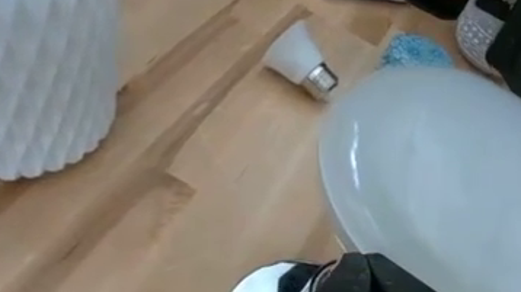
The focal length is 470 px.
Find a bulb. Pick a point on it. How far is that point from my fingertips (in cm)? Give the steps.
Where the fingertips would meet: at (355, 277), depth ≈ 11.0 cm
Bulb: at (293, 57), depth ≈ 35.4 cm
Forward = object depth − fingertip depth = 35.4 − 11.0 = 24.4 cm
Right of the fingertips ≈ -2.4 cm
Down from the fingertips ≈ -12.3 cm
Straight-line distance = √(forward² + right² + down²) = √(24.4² + (-2.4)² + (-12.3)²) = 27.4 cm
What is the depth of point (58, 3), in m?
0.19
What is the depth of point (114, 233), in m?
0.26
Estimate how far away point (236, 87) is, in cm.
35.5
